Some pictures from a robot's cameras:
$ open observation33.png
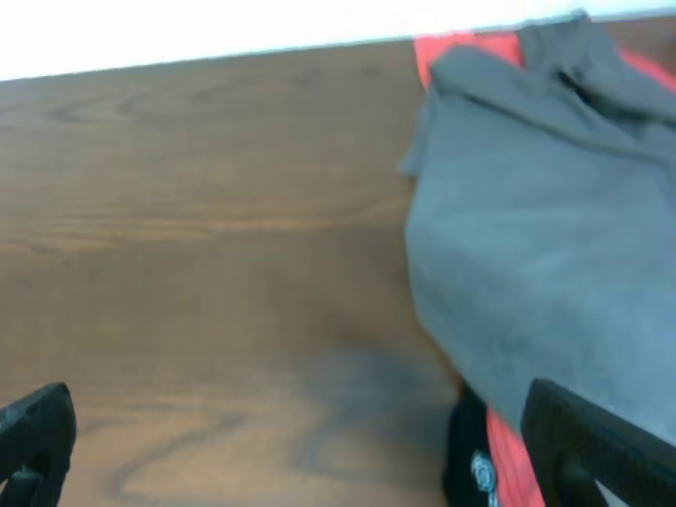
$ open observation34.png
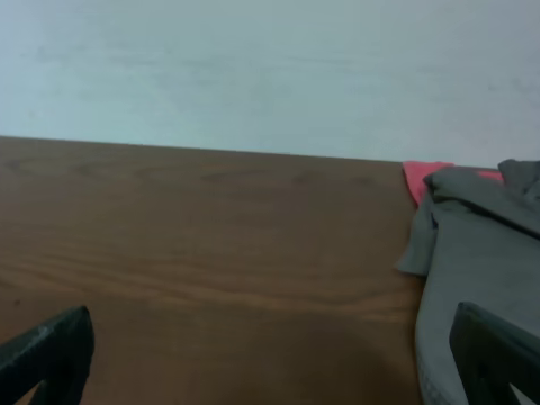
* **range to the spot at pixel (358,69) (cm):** 52.6
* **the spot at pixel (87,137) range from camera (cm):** 63.3
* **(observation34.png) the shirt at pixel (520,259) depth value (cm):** 32.3
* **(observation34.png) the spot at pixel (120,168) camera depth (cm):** 54.1
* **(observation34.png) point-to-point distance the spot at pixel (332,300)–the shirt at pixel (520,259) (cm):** 17.1
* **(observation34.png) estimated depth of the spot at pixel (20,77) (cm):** 59.2
